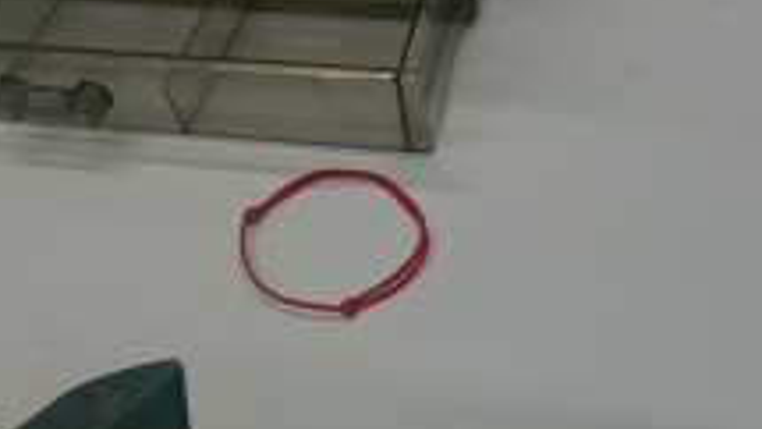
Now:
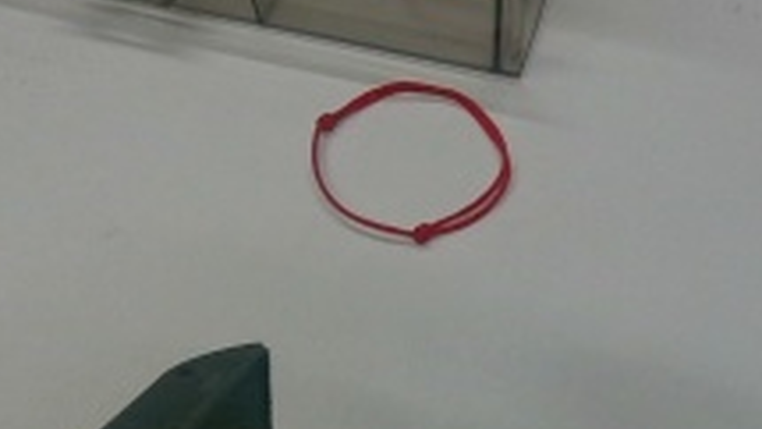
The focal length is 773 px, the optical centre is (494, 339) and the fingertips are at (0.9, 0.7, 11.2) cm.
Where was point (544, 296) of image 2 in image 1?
[470, 352]
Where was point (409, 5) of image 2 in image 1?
[322, 99]
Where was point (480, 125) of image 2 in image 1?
[398, 201]
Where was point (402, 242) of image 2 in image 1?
[330, 318]
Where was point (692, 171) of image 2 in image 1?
[602, 221]
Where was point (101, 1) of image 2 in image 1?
[33, 130]
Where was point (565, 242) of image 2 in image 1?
[486, 300]
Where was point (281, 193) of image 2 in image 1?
[212, 285]
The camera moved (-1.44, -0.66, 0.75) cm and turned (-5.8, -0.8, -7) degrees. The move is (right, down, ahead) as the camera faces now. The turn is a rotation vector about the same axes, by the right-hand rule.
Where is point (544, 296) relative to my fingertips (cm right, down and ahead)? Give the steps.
Match in image 1: (470, 352)
Lens distortion: small
Corrected for the turn = (470, 352) rotated by (5.8, 0.8, 7) degrees = (484, 271)
Shift in x = 484 - 544 = -60 px
Pixels from centre = 484 - 494 = -10 px
Depth = (focal length * move right - pixels from centre * move ahead) / shift = (773 * (-1.44) - (-10) * 0.75) / (-60) = (-1113.12 - (-7.5)) / (-60) = -1105.62 / (-60) = 18.4 cm
Right of the camera = (x - centre x) * depth / focal length = (544 - 494) * 18.4 / 773 = 1.2 cm
Down from the camera = (y - centre y) * depth / focal length = (296 - 339) * 18.4 / 773 = -1.0 cm
From the fingertips = (right, down, depth) - fingertips = (1.2, -1.0, 18.4) - (0.9, 0.7, 11.2) = (0.3, -1.7, 7.2) cm
Between the fingers? no
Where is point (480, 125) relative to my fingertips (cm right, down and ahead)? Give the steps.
Match in image 1: (398, 201)
Lens distortion: small
Corrected for the turn = (398, 201) rotated by (5.8, 0.8, 7) degrees = (429, 109)
Shift in x = 429 - 480 = -51 px
Pixels from centre = 429 - 494 = -65 px
Depth = (focal length * move right - pixels from centre * move ahead) / shift = (773 * (-1.44) - (-65) * 0.75) / (-51) = (-1113.12 - (-48.75)) / (-51) = -1064.37 / (-51) = 20.9 cm
Right of the camera = (x - centre x) * depth / focal length = (480 - 494) * 20.9 / 773 = -0.4 cm
Down from the camera = (y - centre y) * depth / focal length = (125 - 339) * 20.9 / 773 = -5.8 cm
From the fingertips = (right, down, depth) - fingertips = (-0.4, -5.8, 20.9) - (0.9, 0.7, 11.2) = (-1.3, -6.5, 9.7) cm
Between the fingers? no
